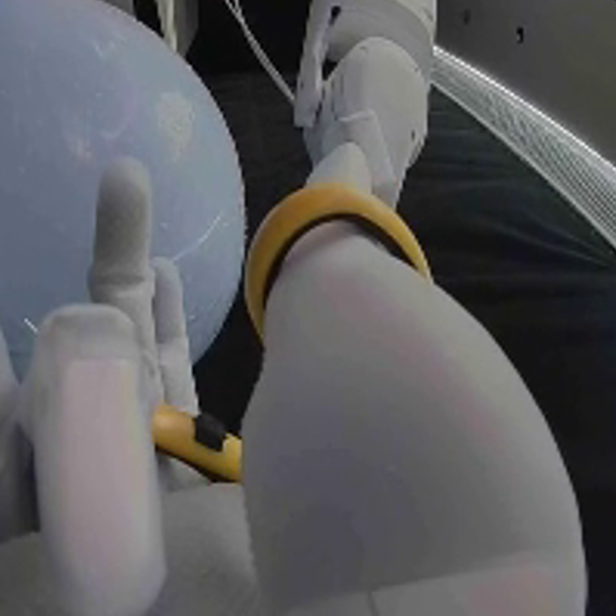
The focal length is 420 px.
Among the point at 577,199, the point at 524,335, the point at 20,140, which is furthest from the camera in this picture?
the point at 577,199

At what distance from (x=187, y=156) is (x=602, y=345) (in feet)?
4.412

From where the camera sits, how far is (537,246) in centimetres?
143.8

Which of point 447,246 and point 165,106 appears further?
point 447,246

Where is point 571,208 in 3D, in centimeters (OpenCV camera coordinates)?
(120.7, -34.9, 168.4)

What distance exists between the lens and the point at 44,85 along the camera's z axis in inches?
5.10

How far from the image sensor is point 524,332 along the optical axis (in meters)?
1.124

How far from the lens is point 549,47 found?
5.421 ft

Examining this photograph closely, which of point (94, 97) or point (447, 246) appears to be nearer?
point (94, 97)

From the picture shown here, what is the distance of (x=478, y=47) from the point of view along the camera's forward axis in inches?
86.34

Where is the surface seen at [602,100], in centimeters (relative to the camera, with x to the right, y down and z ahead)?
(124.0, -66.9, 142.3)

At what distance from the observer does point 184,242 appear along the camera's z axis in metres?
0.167

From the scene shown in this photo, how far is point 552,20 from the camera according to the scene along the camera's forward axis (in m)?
1.584

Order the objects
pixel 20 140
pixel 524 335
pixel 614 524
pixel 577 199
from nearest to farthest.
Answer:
pixel 20 140, pixel 614 524, pixel 524 335, pixel 577 199

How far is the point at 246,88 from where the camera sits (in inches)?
93.78

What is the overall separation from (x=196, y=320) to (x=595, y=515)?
0.957 meters

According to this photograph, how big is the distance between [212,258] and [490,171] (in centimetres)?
195.6

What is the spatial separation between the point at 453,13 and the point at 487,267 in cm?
177.4

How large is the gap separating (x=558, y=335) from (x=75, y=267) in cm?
129.4

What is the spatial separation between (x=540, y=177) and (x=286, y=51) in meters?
1.737

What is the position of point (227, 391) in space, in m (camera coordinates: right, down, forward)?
(-0.181, 0.153, 0.922)

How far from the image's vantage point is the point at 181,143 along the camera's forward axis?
0.162m

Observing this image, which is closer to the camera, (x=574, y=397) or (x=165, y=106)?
(x=165, y=106)
